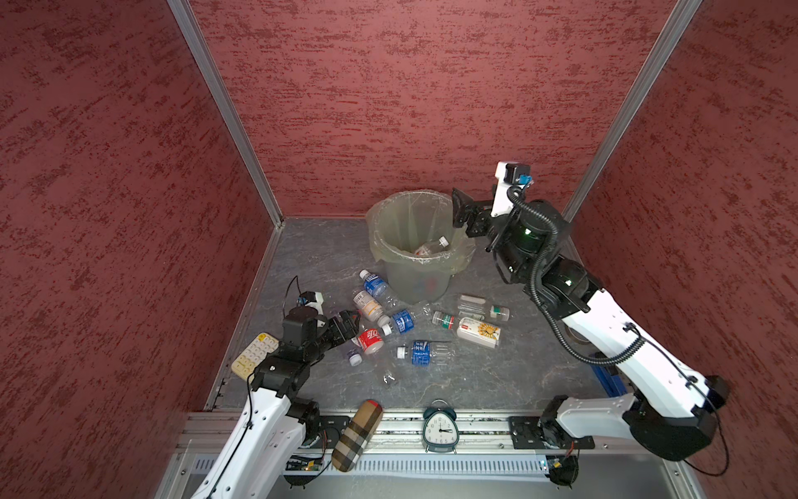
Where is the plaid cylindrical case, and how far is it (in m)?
(352, 442), 0.713 m
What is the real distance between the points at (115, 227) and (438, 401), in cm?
81.0
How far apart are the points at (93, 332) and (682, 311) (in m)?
1.26
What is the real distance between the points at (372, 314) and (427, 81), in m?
0.69
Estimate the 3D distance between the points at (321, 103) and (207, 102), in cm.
31.2
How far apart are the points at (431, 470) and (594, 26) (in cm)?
115.3
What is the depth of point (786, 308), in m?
0.54
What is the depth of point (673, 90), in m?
0.76
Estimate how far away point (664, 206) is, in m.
0.79
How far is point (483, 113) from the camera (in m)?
0.92
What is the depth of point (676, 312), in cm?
75.7
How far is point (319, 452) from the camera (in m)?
0.73
